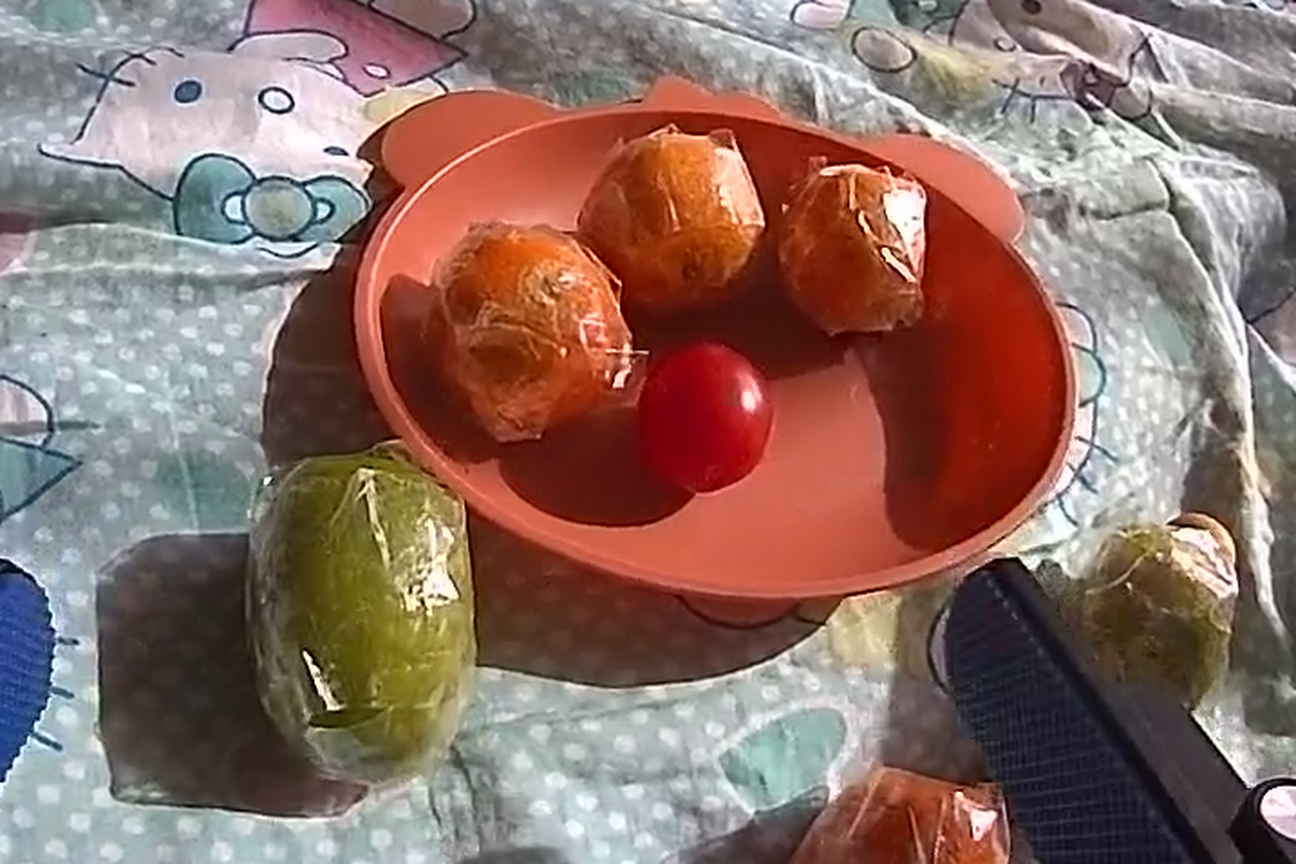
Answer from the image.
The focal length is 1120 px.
- Which side edge of the image, right or left, would the orange plate seen at 966,514 reach first if pushed sideways along the shortest route out?
- right
- If someone pokes the left side of the wrapped green fruit seen at 360,635 from the camera's perspective, does it slide farther or closer with respect to the cherry tomato seen at 704,418?
- closer
- If I exchange the positions of the wrapped green fruit seen at 360,635 and the cherry tomato seen at 704,418, which way does the cherry tomato seen at 704,418 travel in this photo, right or left?
- left
